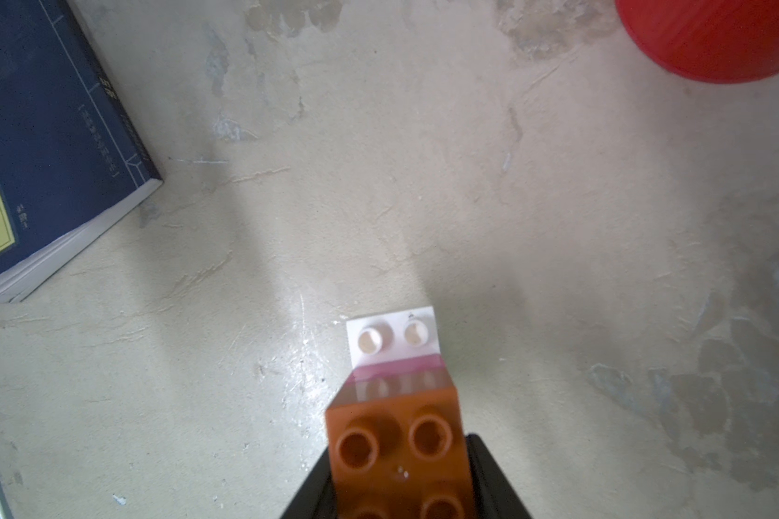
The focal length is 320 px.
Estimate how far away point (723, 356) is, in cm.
15.3
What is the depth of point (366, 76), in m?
0.178
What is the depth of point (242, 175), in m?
0.188
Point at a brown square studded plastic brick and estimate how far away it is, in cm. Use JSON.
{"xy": [400, 476], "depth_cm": 7.6}
